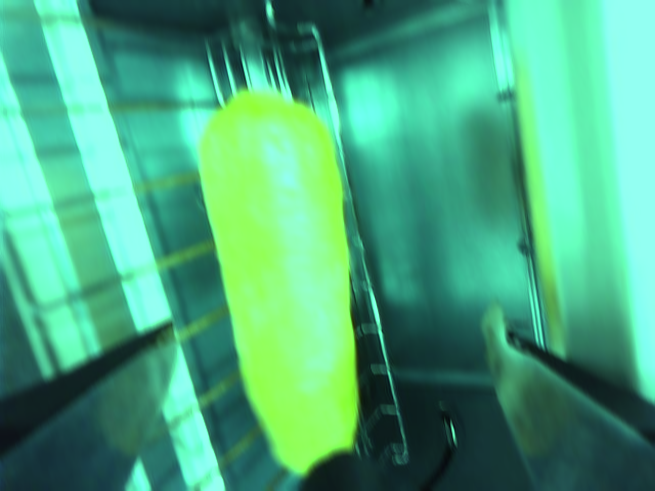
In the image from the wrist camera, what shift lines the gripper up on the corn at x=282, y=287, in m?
0.015 to the left; 0.015 up
